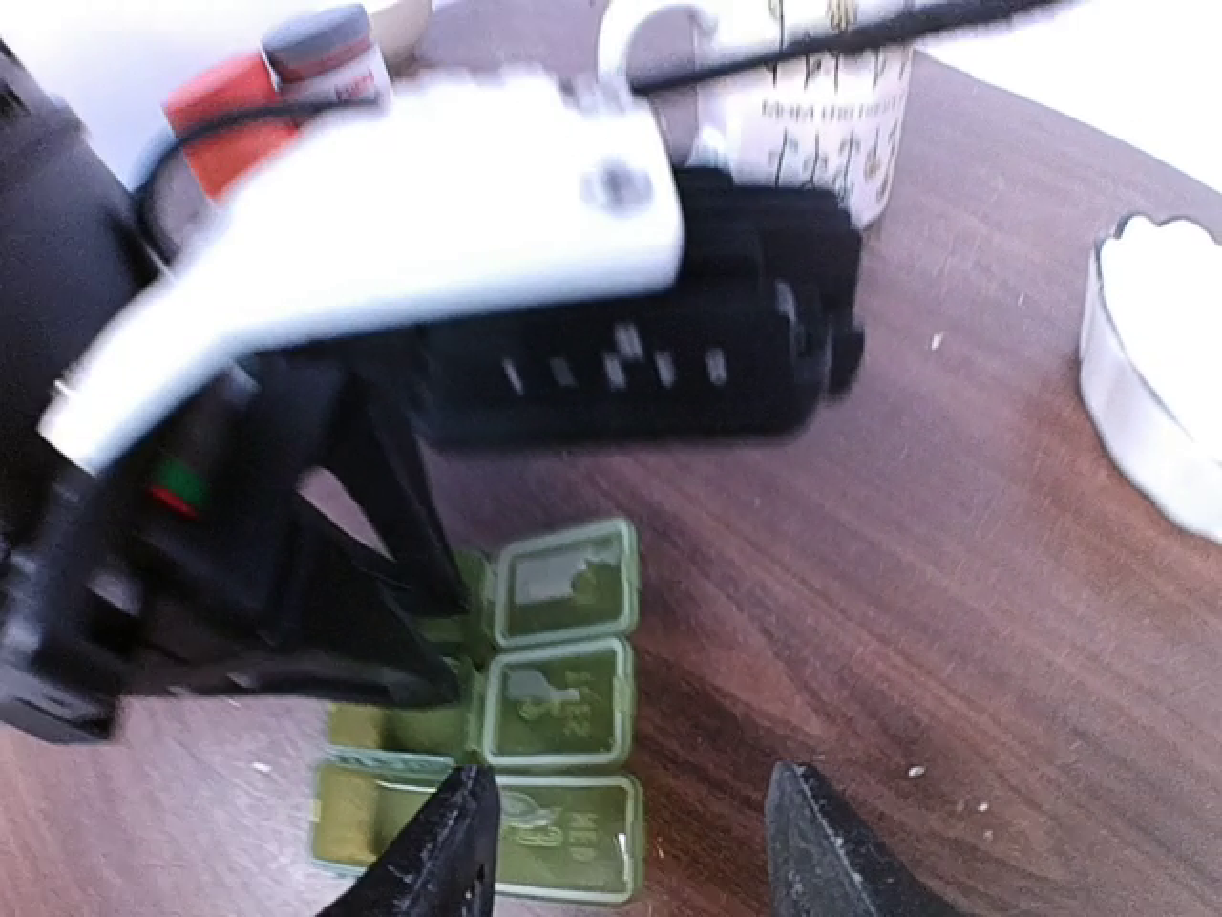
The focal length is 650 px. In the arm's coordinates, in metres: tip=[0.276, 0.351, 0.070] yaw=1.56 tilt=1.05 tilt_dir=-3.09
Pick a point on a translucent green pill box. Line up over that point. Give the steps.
Translucent green pill box: pixel (569, 830)
Going straight down, the gripper lands at: (660, 824)
Gap right in the picture ≈ -0.018 m
Gap up in the picture ≈ -0.002 m
Picture right, in the arm's axes = (cos(yaw), sin(yaw)) = (cos(1.56), sin(1.56)) = (0.011, 1.000)
Picture up, in the arm's axes = (-sin(yaw), cos(yaw)) = (-1.000, 0.011)
Move = gap right × picture right + gap up × picture up = -0.018 × (0.011, 1.000) + (-0.002) × (-1.000, 0.011) = (0.002, -0.018) m
New position = tip + move = (0.276, 0.351) + (0.002, -0.018) = (0.278, 0.333) m
Distance to move = √(0.002² + (-0.018)²) = 0.018 m
Lined up before moving (within 0.02 m)? 0.018 < 0.02, so yes
